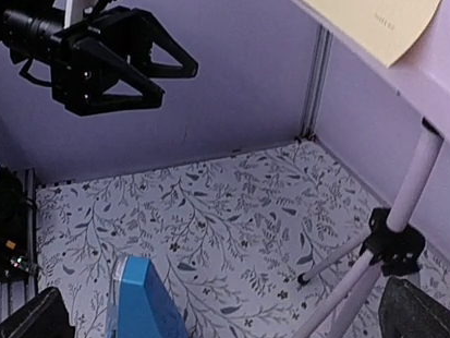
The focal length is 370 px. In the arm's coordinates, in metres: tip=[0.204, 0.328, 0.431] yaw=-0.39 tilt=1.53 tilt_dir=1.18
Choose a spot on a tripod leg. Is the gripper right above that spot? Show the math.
Tripod leg: at (344, 317)
Where the gripper would land: below the image
Error right in the image ≈ 0.152 m
Error up in the image ≈ 0.159 m
Image right, in the arm's axes = (cos(yaw), sin(yaw)) = (cos(-0.39), sin(-0.39)) = (0.925, -0.380)
Image up, in the arm's axes = (-sin(yaw), cos(yaw)) = (0.380, 0.925)
Move = error right · image right + error up · image up = 0.152 · (0.925, -0.380) + 0.159 · (0.380, 0.925) = (0.201, 0.089) m
New position = tip + move = (0.204, 0.328) + (0.201, 0.089) = (0.405, 0.417) m
Length of the move = √(0.201² + 0.089²) = 0.220 m
Lined up (within 0.02 m)? 0.220 ≥ 0.02, so no
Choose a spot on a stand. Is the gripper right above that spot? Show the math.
Stand: at (392, 246)
Where the gripper would land: below the image
Error right in the image ≈ 0.153 m
Error up in the image ≈ 0.142 m
Image right, in the arm's axes = (cos(yaw), sin(yaw)) = (cos(-0.39), sin(-0.39)) = (0.925, -0.380)
Image up, in the arm's axes = (-sin(yaw), cos(yaw)) = (0.380, 0.925)
Move = error right · image right + error up · image up = 0.153 · (0.925, -0.380) + 0.142 · (0.380, 0.925) = (0.195, 0.073) m
New position = tip + move = (0.204, 0.328) + (0.195, 0.073) = (0.399, 0.401) m
Length of the move = √(0.195² + 0.073²) = 0.208 m
Lined up (within 0.02 m)? 0.208 ≥ 0.02, so no
